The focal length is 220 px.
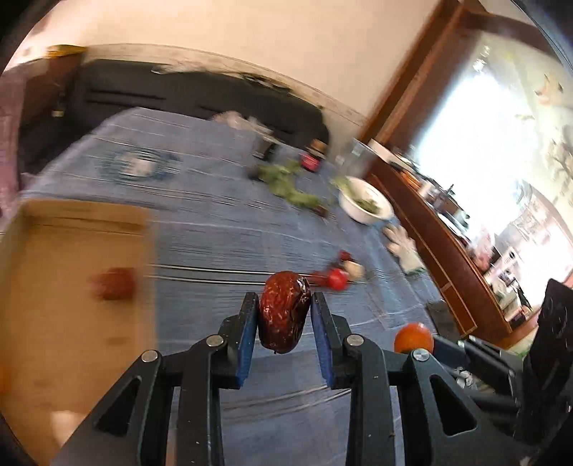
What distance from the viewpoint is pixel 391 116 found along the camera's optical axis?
3.524 ft

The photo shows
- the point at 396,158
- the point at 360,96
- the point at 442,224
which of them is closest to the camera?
the point at 442,224

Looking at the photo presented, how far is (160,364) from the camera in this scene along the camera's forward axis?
6.2cm

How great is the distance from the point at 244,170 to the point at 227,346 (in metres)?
0.42

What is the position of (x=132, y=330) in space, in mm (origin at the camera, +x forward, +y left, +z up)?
(149, 135, -79)

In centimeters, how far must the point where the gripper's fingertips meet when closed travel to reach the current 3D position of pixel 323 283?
18.1

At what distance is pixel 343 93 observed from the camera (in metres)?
1.32

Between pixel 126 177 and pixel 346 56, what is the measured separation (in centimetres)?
160.8

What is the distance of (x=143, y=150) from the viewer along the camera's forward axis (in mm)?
342

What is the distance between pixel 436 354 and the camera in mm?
126

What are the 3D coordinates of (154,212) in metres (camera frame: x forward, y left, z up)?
(0.261, 0.177, 0.039)

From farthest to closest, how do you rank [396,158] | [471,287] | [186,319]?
[396,158] → [471,287] → [186,319]

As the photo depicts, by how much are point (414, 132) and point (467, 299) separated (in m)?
1.03

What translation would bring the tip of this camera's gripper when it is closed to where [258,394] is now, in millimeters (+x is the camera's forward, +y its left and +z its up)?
(36, 24, -106)

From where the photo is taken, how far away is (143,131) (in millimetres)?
390

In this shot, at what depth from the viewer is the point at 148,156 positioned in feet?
1.11

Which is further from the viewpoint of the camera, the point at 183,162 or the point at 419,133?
the point at 419,133

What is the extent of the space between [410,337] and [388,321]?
199 mm

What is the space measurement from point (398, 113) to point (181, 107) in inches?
49.23

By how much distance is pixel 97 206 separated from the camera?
0.18m

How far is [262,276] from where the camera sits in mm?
272

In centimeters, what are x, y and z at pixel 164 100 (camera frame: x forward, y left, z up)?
(92.3, 67.9, 79.3)

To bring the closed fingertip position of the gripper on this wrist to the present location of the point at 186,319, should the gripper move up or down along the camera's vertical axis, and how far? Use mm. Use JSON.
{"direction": "down", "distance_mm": 41}

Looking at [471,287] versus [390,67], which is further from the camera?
[390,67]

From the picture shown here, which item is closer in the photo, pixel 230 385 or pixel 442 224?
pixel 230 385

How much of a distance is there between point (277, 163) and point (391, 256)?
35.5cm

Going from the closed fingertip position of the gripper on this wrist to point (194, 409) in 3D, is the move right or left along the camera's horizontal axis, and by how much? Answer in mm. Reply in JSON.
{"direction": "left", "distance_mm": 25}
